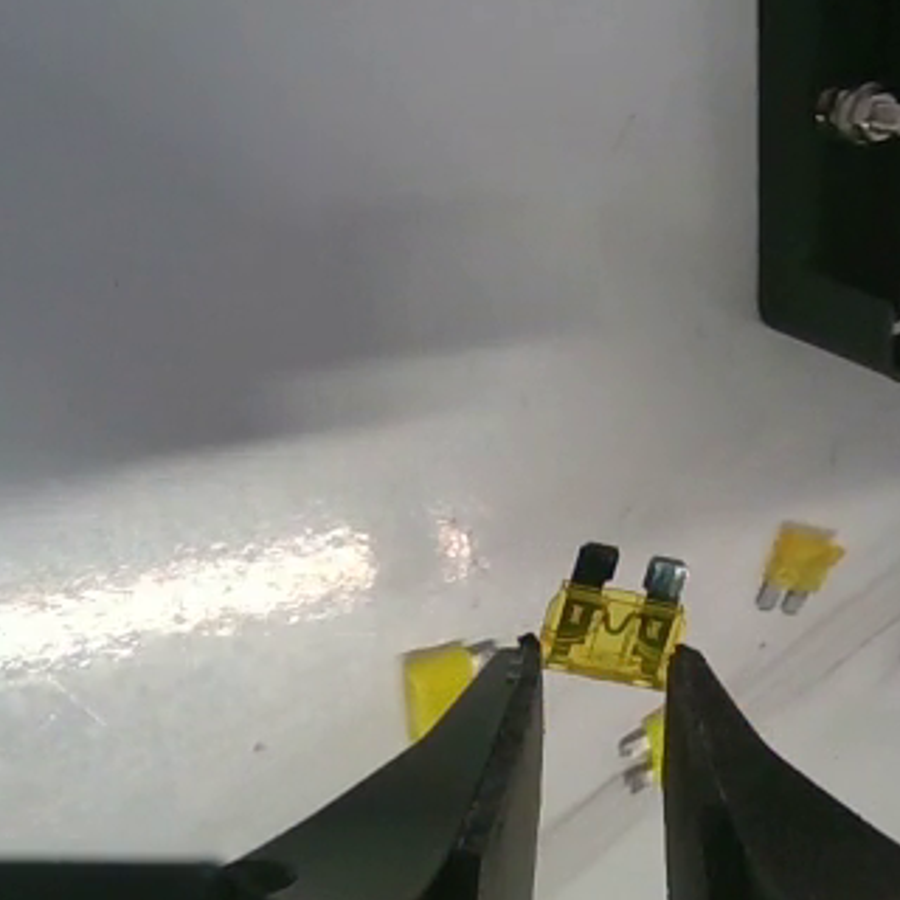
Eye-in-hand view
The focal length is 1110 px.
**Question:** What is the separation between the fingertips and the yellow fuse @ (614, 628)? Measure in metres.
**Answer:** Estimated at 0.011 metres.

